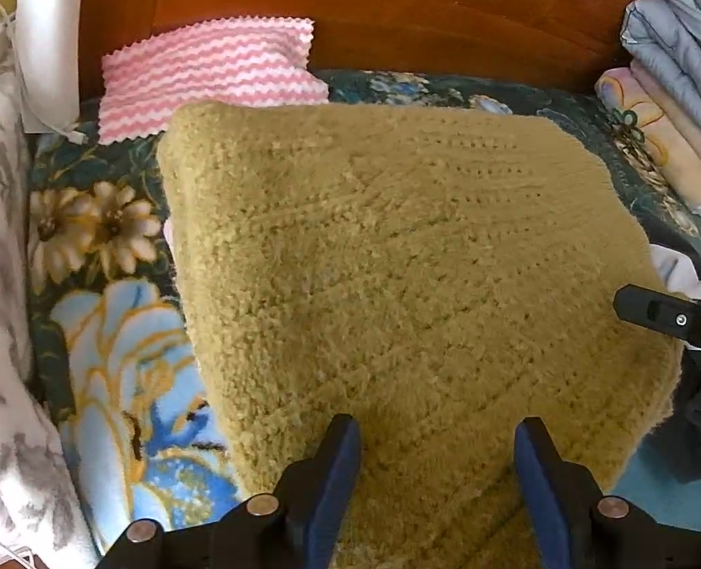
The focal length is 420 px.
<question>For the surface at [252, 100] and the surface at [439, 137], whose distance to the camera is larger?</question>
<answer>the surface at [252, 100]</answer>
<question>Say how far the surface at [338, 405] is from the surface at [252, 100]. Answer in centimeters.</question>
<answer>~35.4 cm</answer>
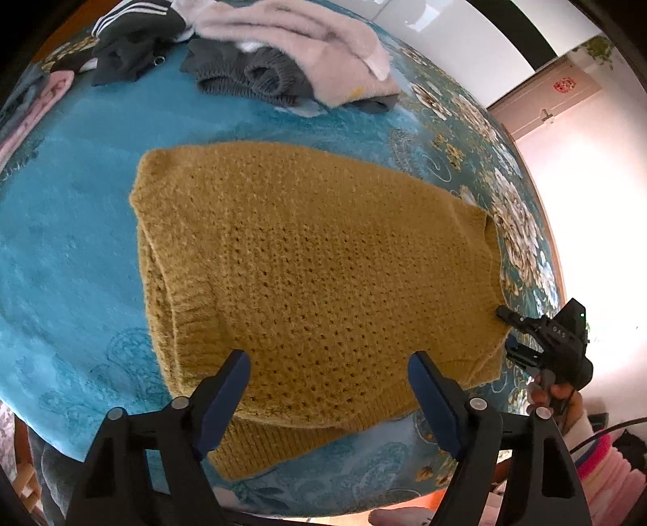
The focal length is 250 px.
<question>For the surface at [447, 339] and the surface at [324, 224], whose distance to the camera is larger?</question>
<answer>the surface at [447, 339]</answer>
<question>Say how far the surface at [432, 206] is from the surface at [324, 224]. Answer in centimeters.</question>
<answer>~15.3 cm</answer>
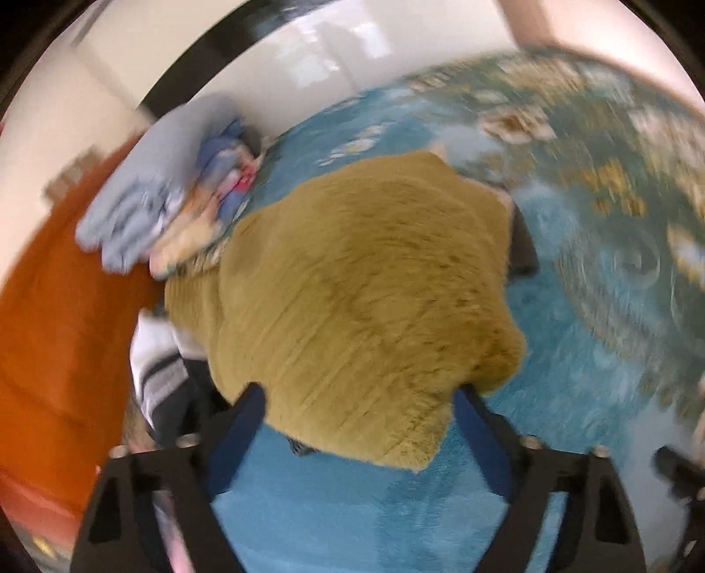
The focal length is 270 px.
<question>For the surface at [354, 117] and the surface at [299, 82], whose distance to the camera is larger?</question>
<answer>the surface at [299, 82]</answer>
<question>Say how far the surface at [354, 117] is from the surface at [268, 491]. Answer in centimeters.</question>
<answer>~100.0 cm</answer>
